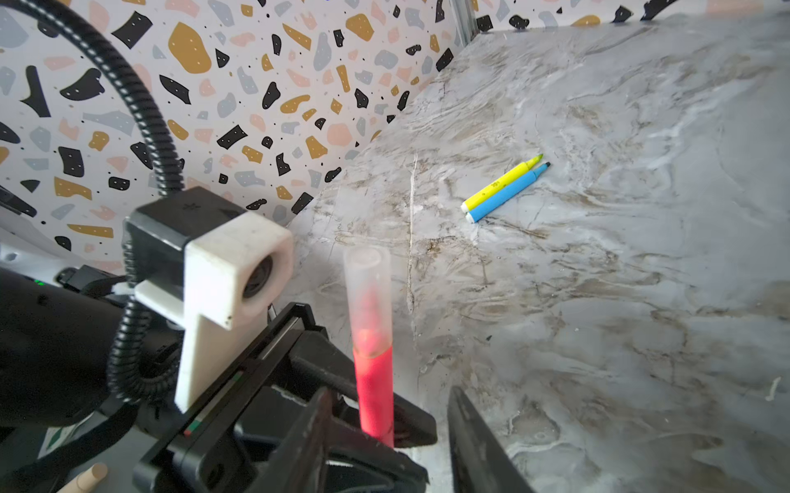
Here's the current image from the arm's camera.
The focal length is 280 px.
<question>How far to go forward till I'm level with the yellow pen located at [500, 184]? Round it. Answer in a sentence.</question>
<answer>Moving straight along its axis, the tool tip reaches the level of the yellow pen located at [500, 184] after 12 inches.</answer>
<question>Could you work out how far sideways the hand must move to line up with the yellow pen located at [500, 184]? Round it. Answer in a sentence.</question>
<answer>Lining my fingers up with the yellow pen located at [500, 184] takes a sideways move of 6 inches to the right.</answer>
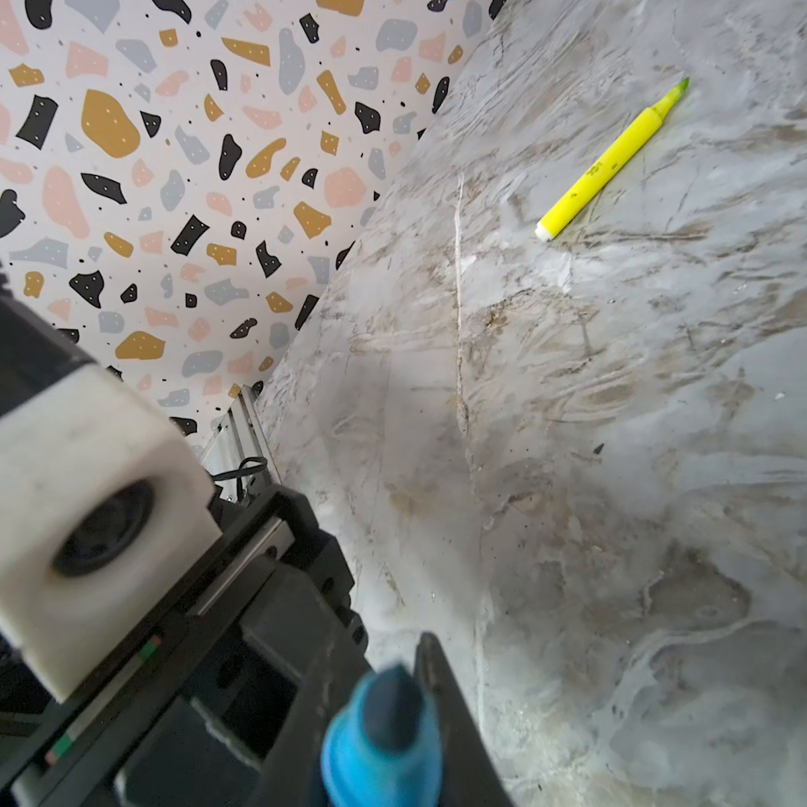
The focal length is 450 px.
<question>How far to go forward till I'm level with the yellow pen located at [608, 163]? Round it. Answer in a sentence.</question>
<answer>Moving straight along its axis, the tool tip reaches the level of the yellow pen located at [608, 163] after 11 inches.</answer>
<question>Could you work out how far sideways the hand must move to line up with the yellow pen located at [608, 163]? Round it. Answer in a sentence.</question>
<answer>Lining my fingers up with the yellow pen located at [608, 163] takes a sideways move of 6 inches to the right.</answer>
